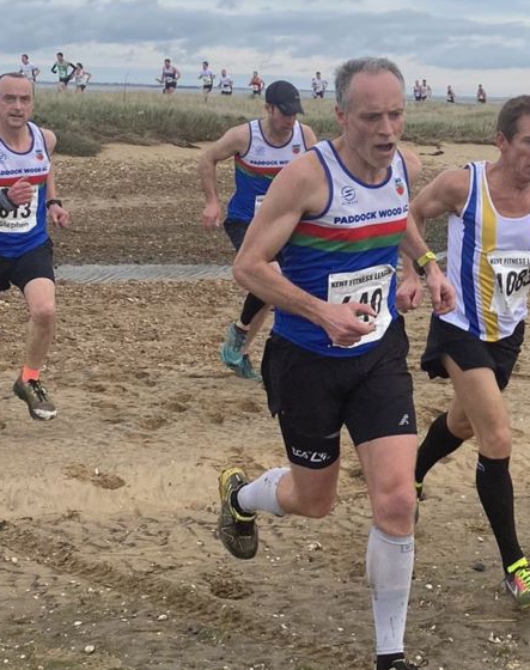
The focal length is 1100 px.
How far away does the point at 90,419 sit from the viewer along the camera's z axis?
7.31 m

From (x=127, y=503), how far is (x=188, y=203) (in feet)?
45.4

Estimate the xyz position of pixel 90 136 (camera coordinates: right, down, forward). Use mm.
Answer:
(-3956, -4484, 24917)

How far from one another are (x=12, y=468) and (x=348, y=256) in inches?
122

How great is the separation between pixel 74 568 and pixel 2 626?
2.18ft

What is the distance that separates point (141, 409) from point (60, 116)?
2047 cm

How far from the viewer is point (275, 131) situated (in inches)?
315

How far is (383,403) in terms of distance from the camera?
13.3 ft

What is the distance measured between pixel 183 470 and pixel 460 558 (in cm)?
179

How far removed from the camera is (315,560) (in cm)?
543

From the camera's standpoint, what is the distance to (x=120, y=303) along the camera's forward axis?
432 inches

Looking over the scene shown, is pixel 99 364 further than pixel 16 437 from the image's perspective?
Yes

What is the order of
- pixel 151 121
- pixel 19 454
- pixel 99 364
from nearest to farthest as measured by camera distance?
pixel 19 454 < pixel 99 364 < pixel 151 121

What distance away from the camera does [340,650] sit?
449 cm

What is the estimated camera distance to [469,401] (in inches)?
190

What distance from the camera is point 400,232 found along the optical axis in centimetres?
429

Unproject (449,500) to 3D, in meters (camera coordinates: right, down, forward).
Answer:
(1.05, 0.94, 6.30)

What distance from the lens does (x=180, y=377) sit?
27.6 feet

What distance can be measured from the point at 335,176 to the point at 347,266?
1.11 ft

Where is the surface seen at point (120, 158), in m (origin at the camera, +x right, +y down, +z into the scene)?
(-3.10, -3.78, 23.58)

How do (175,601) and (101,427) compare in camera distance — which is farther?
(101,427)

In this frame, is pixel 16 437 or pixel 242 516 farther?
pixel 16 437

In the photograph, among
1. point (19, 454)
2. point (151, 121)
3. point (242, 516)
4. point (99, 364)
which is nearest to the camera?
point (242, 516)
